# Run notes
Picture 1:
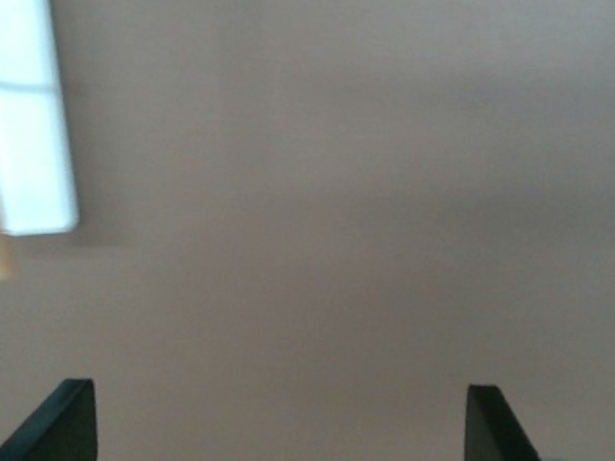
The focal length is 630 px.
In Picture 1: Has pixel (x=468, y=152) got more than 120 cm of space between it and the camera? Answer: nope
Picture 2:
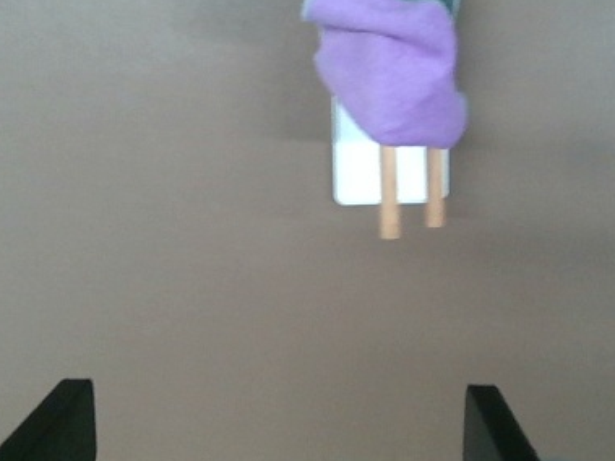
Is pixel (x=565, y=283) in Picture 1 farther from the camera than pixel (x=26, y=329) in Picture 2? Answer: nope
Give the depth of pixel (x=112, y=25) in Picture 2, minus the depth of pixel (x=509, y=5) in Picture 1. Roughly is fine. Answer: 10 cm
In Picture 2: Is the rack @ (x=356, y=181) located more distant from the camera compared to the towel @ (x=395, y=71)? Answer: yep
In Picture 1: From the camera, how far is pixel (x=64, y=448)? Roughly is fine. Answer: 14 cm
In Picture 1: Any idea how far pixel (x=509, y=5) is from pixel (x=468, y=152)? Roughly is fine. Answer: 12 cm
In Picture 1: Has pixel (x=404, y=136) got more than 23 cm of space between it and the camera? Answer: yep
